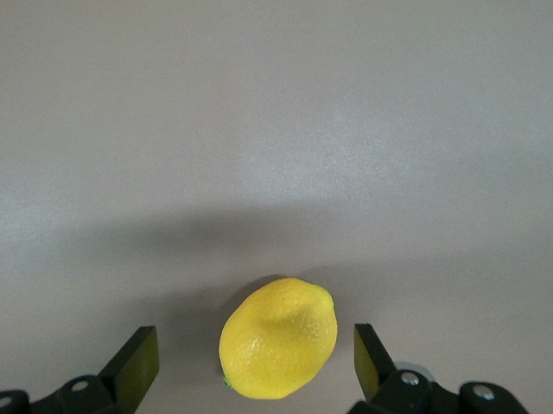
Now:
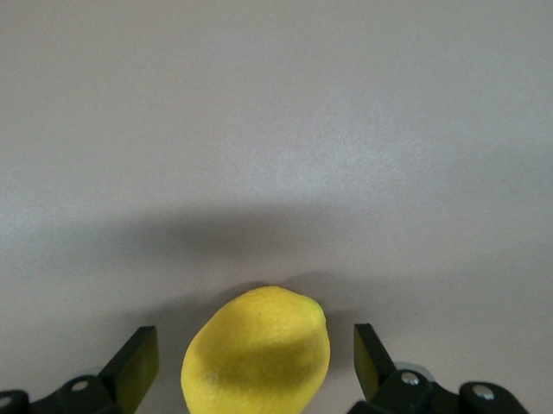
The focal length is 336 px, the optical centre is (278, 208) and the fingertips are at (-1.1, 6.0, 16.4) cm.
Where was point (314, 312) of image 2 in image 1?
[324, 299]
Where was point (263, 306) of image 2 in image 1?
[286, 294]
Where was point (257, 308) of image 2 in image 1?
[281, 296]
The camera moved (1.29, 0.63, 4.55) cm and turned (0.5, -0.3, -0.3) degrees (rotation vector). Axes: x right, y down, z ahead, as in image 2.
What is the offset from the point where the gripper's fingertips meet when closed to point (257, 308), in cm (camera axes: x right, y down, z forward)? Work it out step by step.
In image 1: (281, 296)
Lens distortion: small
With the camera's turn undone = (281, 296) rotated by (-0.5, 0.3, 0.3) degrees = (282, 299)
Parallax in x = 282 - 257 = 25 px
Pixels from centre = 282 - 278 = 4 px
Depth = (focal length * move right - pixels from centre * move ahead) / parallax = (336 * 1.29 - 4 * 4.55) / 25 = (433.44 - 18.2) / 25 = 415.24 / 25 = 16.6 cm
Right of the camera = (x - centre x) * depth / focal length = (257 - 278) * 16.6 / 336 = -1.0 cm
Down from the camera = (y - centre y) * depth / focal length = (308 - 208) * 16.6 / 336 = 4.9 cm
From the fingertips = (right, down, depth) - fingertips = (-1.0, 4.9, 16.6) - (-1.1, 6.0, 16.4) = (0.1, -1.1, 0.2) cm
Is that point where the fingertips would close? yes
